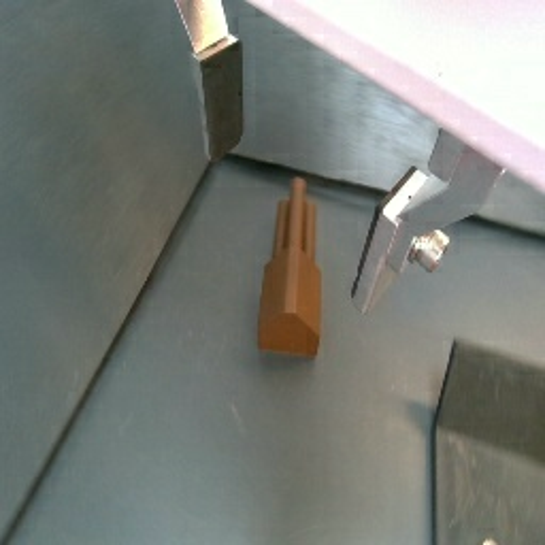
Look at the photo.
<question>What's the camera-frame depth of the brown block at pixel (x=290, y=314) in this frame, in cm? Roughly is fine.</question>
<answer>20 centimetres</answer>
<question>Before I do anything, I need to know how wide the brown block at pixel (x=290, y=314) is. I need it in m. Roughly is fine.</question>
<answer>0.03 metres</answer>
